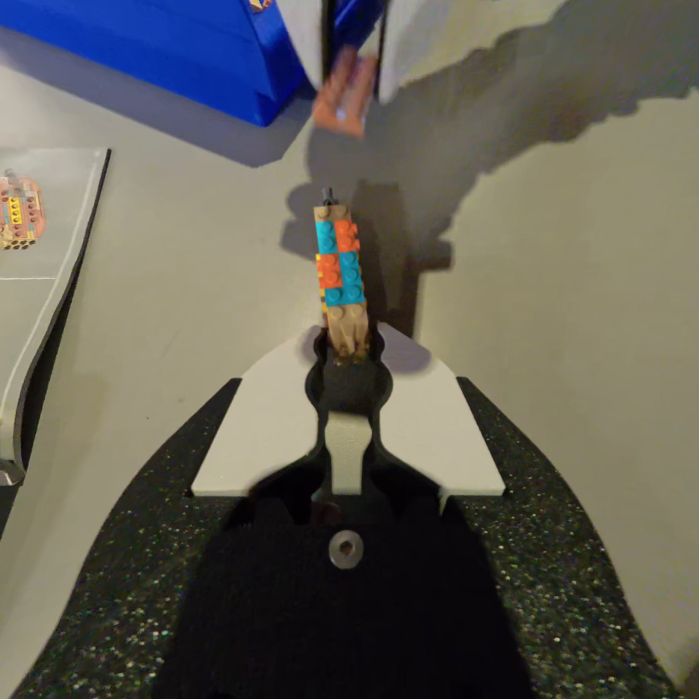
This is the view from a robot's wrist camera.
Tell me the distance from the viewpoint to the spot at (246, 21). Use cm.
Roughly 13.3 cm.
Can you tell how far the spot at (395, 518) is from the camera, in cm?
Roughly 13.2 cm.
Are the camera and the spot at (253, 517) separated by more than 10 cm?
No.
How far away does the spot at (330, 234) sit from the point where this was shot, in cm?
Roughly 12.8 cm.
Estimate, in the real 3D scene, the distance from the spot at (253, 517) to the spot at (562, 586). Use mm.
Roughly 59 mm.
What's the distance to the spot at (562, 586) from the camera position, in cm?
Roughly 4.8 cm.
